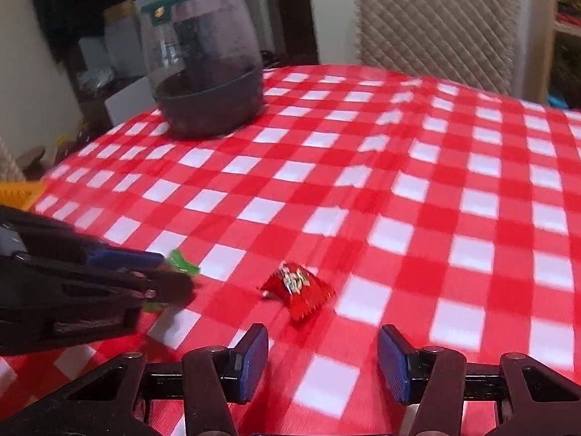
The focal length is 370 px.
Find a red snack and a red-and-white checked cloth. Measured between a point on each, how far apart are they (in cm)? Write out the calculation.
Red snack: at (299, 288), depth: about 20.4 cm
Red-and-white checked cloth: at (488, 225), depth: about 24.4 cm
Difference in the image plane: about 13.4 cm
Depth difference = 24.4 - 20.4 = 4.0 cm
Straight-line distance = sqrt(difference in the image plane^2 + depth difference^2) = sqrt(13.4^2 + 4.0^2) = 14.0 cm
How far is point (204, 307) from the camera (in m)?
0.221
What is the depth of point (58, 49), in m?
1.521
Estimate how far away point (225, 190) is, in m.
0.312
